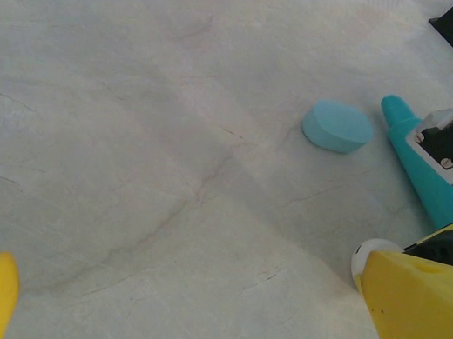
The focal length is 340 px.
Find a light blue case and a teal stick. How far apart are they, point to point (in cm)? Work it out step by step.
Light blue case: pixel (338, 124), depth ≈ 29.2 cm
Teal stick: pixel (428, 180), depth ≈ 29.2 cm
Difference across the image ≈ 9.2 cm
Depth difference = 29.2 − 29.2 = 0.0 cm
Distance = √(difference across the image² + depth difference²) = √(9.2² + 0.0²) = 9.2 cm
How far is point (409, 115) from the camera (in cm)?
32.3
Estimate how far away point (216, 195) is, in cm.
25.0
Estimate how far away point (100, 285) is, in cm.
19.7
